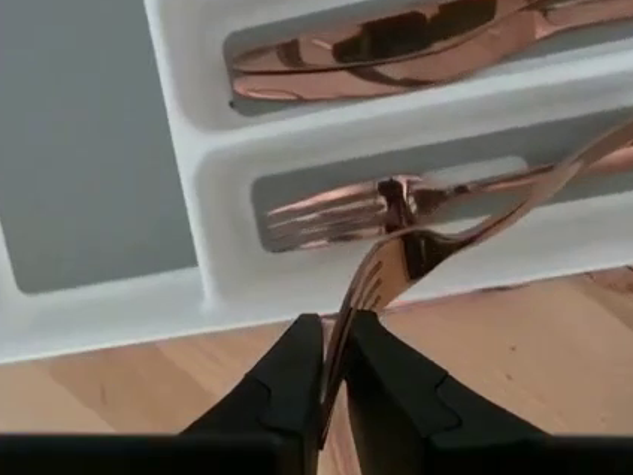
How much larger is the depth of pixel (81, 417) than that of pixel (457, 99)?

Approx. 42 millimeters.

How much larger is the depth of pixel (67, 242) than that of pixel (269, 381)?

Approx. 141 millimeters.

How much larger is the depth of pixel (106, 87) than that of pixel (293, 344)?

Approx. 118 millimeters.

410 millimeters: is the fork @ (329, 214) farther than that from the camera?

No.

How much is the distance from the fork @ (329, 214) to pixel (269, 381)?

Approx. 129 millimeters.

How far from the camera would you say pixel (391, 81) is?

Approx. 184 millimeters.

